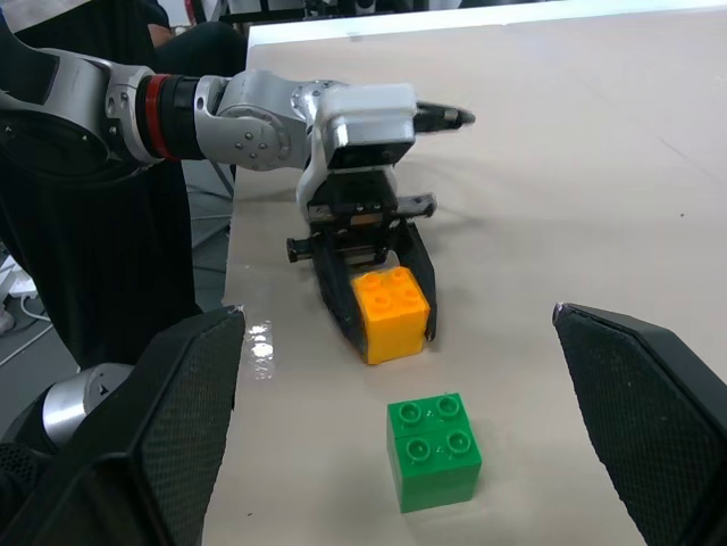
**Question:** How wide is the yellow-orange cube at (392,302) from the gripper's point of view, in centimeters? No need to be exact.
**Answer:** Maybe 3 cm.

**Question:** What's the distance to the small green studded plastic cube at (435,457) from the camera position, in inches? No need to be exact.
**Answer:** 6 in from the camera.

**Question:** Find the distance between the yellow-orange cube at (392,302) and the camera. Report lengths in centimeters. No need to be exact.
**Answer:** Depth: 22 cm.

